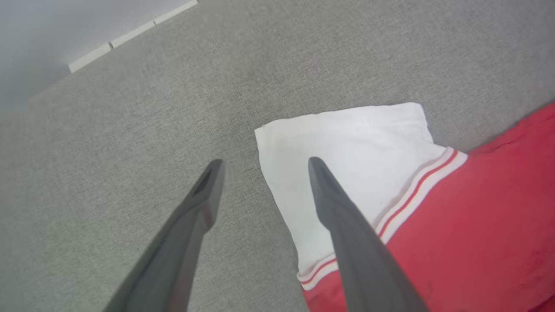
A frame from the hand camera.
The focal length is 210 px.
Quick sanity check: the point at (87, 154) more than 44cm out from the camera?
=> no
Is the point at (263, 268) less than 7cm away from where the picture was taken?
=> no
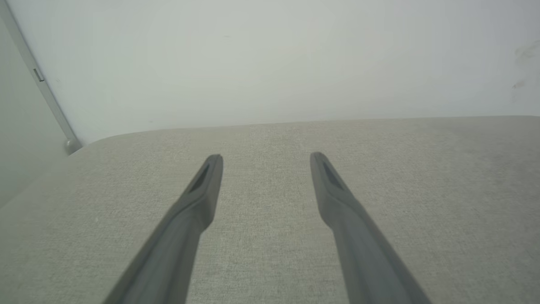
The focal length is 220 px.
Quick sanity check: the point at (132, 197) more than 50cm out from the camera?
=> no
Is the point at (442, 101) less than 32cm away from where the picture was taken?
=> no
